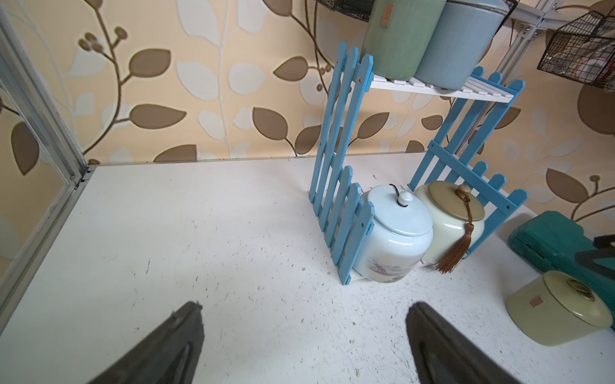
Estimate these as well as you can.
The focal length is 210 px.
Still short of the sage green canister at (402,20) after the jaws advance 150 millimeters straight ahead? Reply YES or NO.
YES

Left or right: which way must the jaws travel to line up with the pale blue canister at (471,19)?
right

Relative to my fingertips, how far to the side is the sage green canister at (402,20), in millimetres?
106 millimeters to the right

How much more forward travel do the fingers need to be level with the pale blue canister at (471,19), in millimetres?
about 246 millimeters

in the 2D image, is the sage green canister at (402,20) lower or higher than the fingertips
higher

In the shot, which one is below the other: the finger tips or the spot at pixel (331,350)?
the spot at pixel (331,350)

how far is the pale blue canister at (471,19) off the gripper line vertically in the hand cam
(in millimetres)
143 millimeters up

